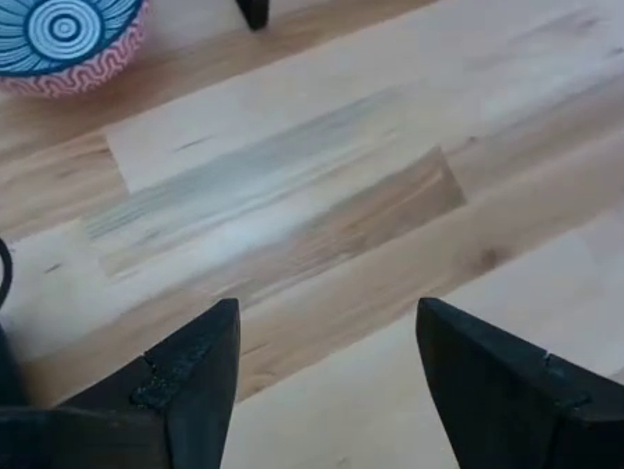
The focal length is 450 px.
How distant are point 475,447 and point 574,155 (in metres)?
0.288

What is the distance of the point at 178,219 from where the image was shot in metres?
0.260

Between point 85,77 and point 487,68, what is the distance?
0.826 feet

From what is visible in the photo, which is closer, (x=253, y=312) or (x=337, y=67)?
(x=253, y=312)

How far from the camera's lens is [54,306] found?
240 mm

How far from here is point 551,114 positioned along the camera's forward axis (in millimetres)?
314

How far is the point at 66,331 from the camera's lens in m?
0.239

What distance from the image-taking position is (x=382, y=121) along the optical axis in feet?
0.959

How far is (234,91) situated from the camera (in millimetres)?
279

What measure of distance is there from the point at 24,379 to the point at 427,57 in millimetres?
311

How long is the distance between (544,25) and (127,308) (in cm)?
33.6

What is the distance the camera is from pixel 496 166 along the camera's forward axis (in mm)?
301

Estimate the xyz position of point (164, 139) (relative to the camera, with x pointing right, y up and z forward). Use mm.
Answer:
(-89, 57, 266)

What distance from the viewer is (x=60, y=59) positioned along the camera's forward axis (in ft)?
0.842

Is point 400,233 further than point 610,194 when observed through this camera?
No

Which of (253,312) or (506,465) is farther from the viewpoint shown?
(253,312)

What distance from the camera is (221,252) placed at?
26.1 centimetres

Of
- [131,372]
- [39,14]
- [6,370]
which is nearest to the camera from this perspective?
[131,372]

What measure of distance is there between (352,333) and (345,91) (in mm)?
152

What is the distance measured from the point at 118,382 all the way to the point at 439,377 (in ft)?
0.208

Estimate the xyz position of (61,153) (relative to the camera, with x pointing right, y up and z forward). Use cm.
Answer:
(-14.6, 4.7, 25.4)

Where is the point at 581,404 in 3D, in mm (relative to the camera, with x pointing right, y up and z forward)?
(36, -22, 61)

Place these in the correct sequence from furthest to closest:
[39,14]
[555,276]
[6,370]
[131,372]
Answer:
[555,276], [39,14], [6,370], [131,372]
